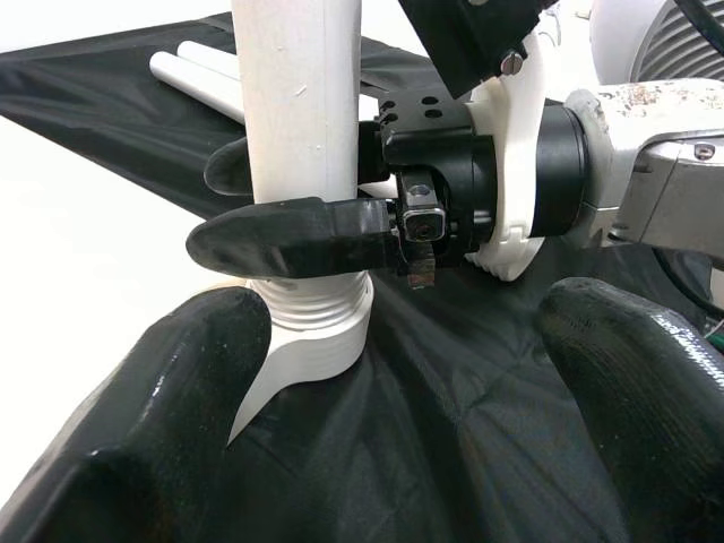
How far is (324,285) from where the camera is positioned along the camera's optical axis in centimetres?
17.1

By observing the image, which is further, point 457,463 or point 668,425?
point 457,463

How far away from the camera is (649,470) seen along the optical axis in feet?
0.21

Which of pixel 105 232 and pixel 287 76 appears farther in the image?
pixel 105 232

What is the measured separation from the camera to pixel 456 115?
0.15m

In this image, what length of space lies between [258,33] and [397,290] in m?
0.16

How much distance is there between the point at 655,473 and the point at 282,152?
11.9 centimetres

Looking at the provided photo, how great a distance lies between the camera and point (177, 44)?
1.641 feet

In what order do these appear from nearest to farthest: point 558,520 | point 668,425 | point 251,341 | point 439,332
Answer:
point 668,425, point 251,341, point 558,520, point 439,332

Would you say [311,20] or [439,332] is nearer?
[311,20]

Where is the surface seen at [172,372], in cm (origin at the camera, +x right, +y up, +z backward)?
(-2.7, -1.4, -6.4)

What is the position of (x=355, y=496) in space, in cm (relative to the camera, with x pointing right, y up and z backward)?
(-0.4, -8.6, -17.5)

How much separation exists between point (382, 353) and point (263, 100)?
0.434 ft

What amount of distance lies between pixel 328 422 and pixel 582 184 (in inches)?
5.31

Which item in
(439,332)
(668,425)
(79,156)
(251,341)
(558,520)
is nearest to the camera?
(668,425)

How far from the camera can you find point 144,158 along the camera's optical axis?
329 mm

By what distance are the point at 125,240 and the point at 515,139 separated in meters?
0.22

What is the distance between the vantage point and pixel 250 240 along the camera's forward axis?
0.459 ft

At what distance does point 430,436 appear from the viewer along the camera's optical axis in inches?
7.64

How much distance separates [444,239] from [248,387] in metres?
0.09

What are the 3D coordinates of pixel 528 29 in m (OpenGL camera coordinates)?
(0.039, 0.058, -0.110)

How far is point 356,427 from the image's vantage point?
19.6cm

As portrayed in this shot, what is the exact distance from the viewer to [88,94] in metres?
0.40
